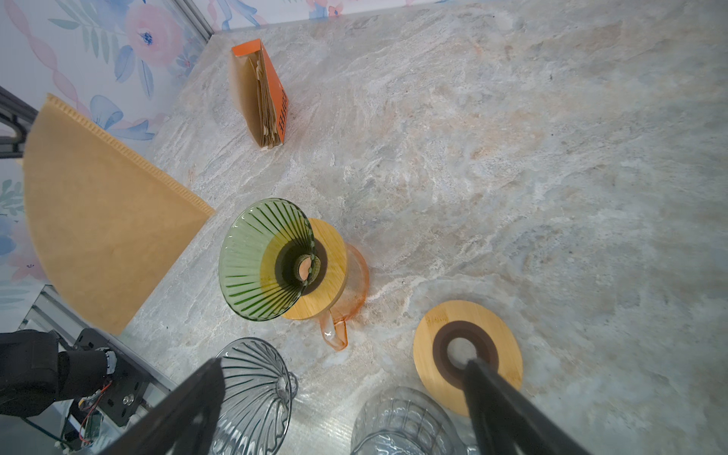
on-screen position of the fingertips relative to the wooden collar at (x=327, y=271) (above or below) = below
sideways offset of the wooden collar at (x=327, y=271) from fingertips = left: 1.5 centimetres
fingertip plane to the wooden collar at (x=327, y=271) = 14.6 centimetres
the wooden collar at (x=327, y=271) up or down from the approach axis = down
